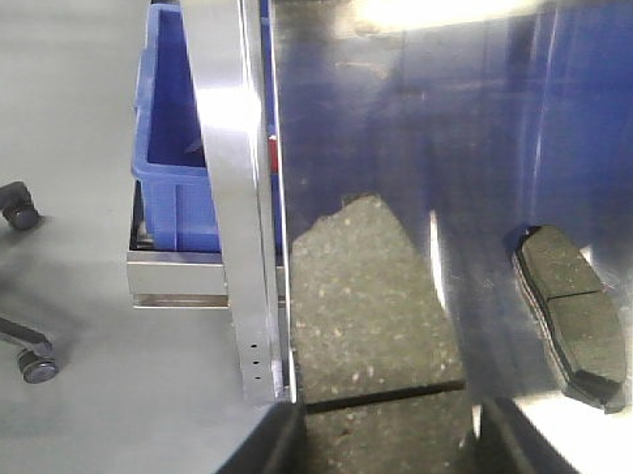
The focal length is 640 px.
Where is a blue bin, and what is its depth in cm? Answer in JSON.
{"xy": [191, 203], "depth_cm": 81.7}
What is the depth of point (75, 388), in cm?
112.6
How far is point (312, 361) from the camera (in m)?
0.123
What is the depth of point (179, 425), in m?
1.113
